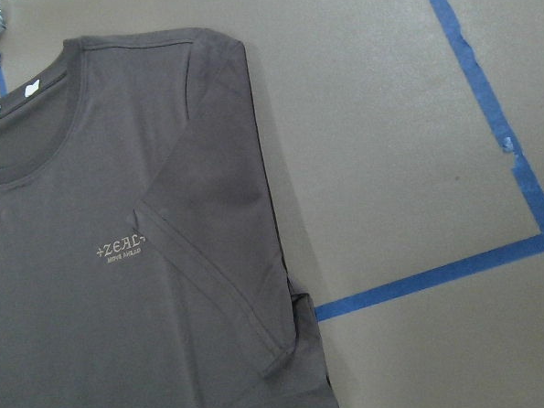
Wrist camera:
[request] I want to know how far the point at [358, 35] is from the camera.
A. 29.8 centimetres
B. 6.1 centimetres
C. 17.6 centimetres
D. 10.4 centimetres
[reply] A.
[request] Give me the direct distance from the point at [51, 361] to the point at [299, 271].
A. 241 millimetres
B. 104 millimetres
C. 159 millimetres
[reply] A.
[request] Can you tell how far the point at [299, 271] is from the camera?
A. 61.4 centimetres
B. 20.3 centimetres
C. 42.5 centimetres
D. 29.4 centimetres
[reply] D.
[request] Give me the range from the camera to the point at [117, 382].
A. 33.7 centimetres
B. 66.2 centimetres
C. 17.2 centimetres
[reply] A.
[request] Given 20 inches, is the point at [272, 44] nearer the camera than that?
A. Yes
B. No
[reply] A.
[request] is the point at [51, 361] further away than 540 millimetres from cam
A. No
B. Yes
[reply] A.
